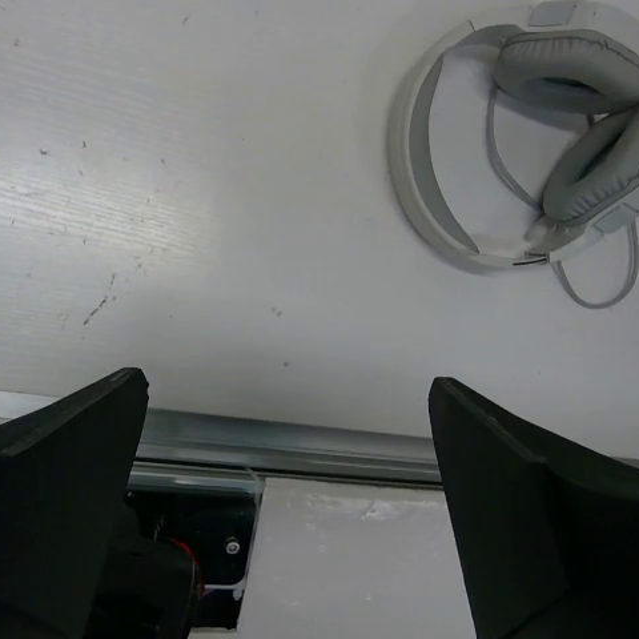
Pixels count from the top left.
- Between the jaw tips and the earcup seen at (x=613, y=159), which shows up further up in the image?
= the earcup seen at (x=613, y=159)
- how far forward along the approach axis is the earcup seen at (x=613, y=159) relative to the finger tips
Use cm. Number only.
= 24.1
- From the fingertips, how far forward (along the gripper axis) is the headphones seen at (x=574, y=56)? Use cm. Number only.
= 27.2
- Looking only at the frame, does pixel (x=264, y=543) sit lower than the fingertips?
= yes
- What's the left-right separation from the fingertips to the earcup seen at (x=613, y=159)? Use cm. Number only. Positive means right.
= 22.0
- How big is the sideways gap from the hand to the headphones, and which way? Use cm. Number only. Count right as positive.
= 18.0
